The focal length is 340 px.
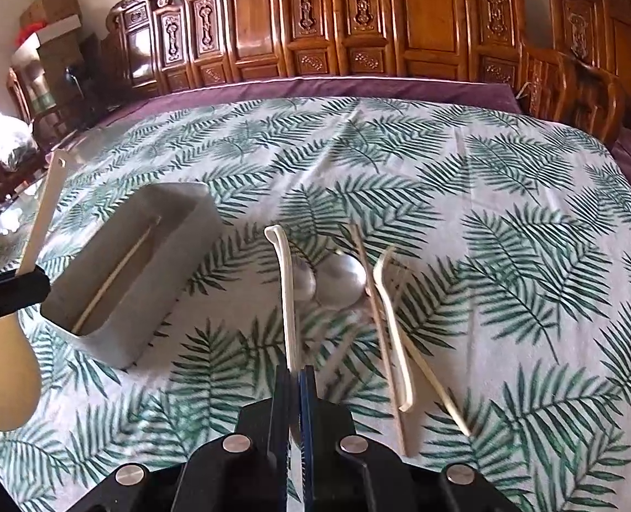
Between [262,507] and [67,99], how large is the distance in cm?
212.7

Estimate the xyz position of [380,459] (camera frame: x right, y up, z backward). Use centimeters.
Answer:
(1.6, -4.8, -7.0)

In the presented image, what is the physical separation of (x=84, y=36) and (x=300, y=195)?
7.069ft

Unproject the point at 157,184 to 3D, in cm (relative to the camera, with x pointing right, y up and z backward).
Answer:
(-18.8, 9.0, -37.5)

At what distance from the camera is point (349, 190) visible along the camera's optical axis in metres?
0.395

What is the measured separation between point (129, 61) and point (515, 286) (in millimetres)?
2030

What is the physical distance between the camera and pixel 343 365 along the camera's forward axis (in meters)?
0.239

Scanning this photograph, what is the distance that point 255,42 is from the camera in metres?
1.222

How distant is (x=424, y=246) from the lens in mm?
315

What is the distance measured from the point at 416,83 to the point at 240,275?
0.992 metres

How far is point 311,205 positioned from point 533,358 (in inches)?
10.82

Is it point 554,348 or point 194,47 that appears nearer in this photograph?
point 554,348

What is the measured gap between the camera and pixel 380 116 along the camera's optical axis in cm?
55.0

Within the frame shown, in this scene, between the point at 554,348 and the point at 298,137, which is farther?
the point at 298,137

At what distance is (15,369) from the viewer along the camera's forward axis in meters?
0.117

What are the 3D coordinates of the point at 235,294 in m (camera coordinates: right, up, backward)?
(-0.073, -0.034, -0.303)

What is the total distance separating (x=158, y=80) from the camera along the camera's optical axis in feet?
4.819

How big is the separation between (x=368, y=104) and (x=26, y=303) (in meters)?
0.618

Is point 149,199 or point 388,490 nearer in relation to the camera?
point 388,490

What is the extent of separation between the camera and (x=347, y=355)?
0.802ft

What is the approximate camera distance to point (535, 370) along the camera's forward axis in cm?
20.9

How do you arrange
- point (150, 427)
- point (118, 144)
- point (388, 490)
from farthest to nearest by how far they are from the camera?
1. point (118, 144)
2. point (150, 427)
3. point (388, 490)

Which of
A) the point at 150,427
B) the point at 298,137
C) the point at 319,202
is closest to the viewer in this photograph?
the point at 150,427
